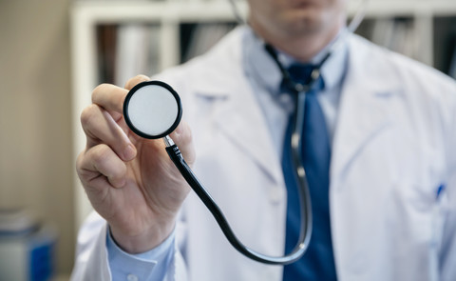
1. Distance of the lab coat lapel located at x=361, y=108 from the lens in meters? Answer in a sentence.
Its depth is about 0.855m.
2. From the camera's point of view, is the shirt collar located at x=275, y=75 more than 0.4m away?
Yes.
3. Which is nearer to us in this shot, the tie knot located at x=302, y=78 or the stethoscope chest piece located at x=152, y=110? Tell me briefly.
The stethoscope chest piece, it seems.
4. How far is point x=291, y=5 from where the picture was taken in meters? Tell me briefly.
Roughly 0.787m.
